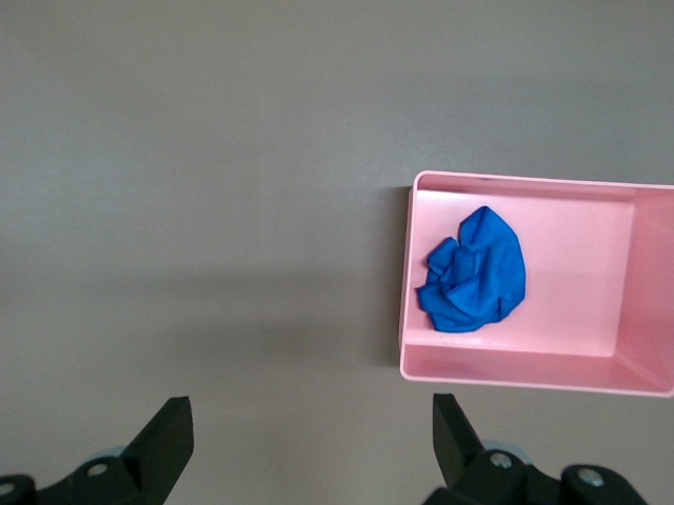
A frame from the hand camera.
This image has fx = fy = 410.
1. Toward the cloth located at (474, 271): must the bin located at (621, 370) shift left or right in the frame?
left
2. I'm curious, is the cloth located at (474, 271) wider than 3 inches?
Yes
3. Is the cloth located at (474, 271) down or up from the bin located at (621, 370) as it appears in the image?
up
